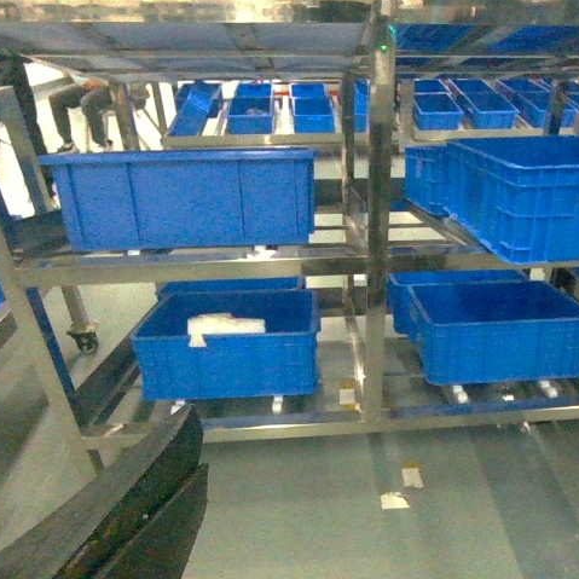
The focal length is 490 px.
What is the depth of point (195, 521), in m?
0.10
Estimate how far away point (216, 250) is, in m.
0.94
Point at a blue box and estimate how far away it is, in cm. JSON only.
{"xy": [272, 362], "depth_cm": 114.1}
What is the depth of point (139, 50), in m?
0.93
